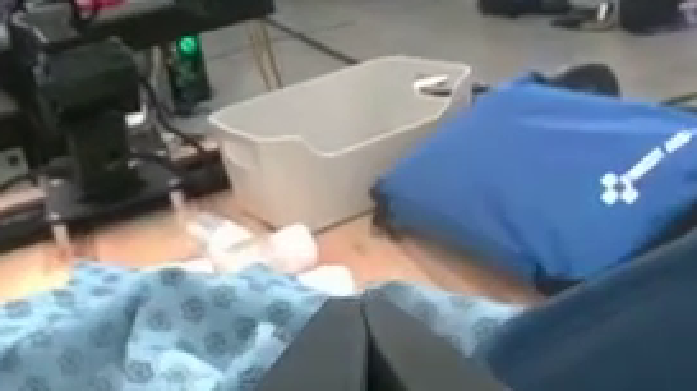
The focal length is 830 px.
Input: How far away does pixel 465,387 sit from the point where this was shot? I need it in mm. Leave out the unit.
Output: 79
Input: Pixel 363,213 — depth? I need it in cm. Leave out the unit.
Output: 63.1
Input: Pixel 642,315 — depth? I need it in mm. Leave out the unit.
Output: 230
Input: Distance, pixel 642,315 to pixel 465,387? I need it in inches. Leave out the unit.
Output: 6.5
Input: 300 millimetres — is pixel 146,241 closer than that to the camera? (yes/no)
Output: No
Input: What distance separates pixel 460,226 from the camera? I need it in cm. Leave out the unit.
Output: 50.9
